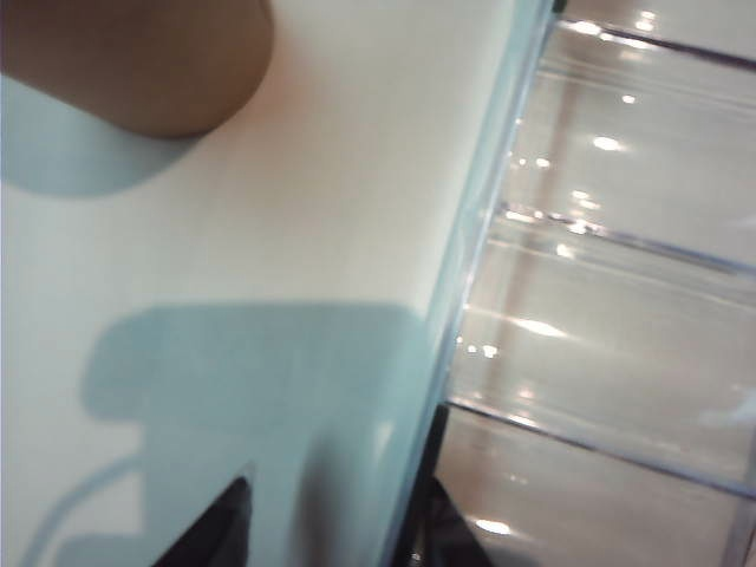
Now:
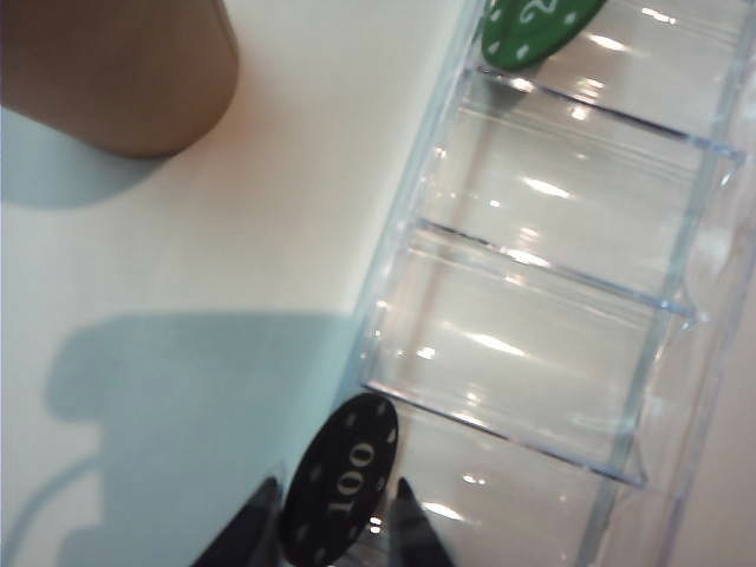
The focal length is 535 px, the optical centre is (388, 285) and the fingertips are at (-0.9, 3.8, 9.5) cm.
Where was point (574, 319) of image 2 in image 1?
[689, 309]
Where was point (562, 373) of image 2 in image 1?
[678, 375]
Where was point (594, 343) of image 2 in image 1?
[714, 336]
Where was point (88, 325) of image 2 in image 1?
[121, 319]
